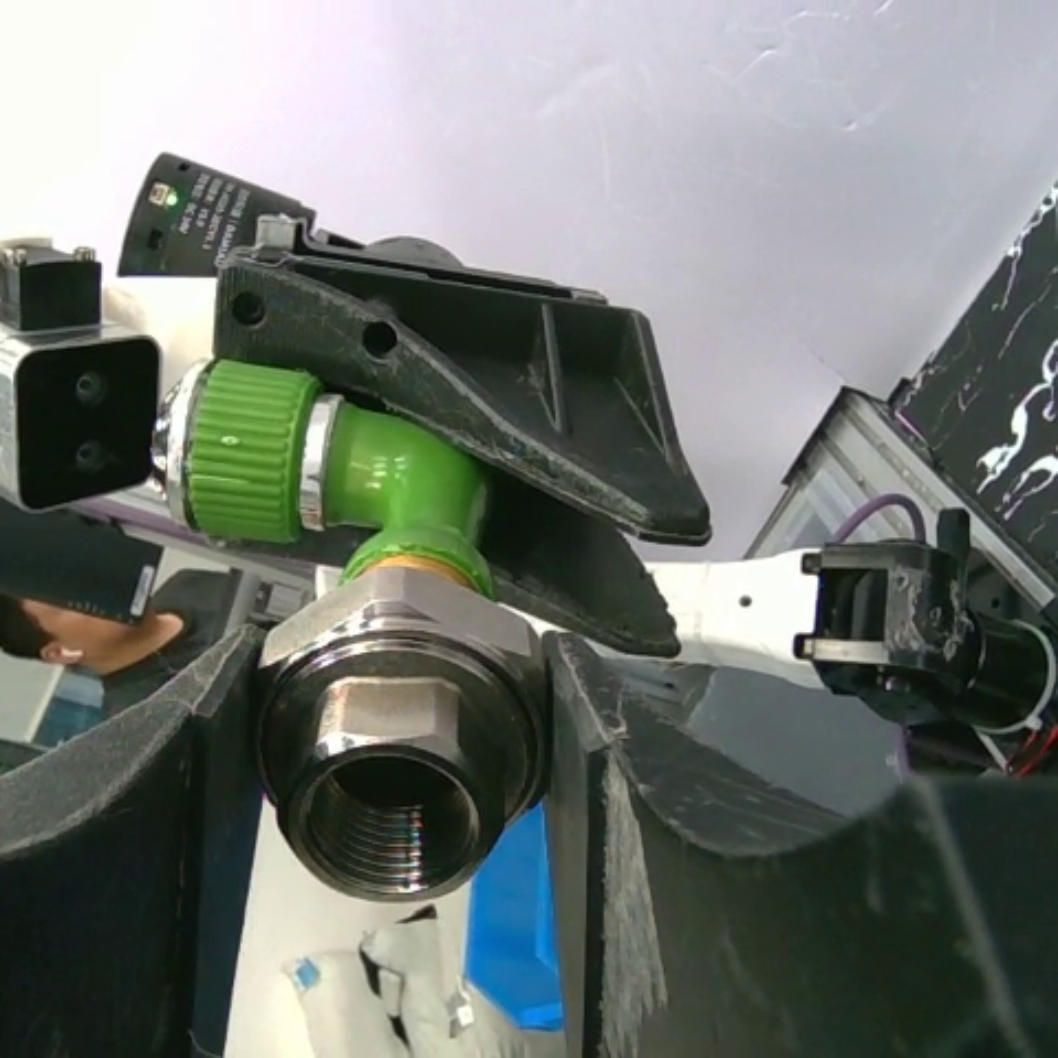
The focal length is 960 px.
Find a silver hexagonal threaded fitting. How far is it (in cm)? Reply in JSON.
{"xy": [404, 737], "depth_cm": 11.3}
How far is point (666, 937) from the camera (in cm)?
6.8
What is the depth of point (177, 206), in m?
0.286
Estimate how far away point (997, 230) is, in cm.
68.1
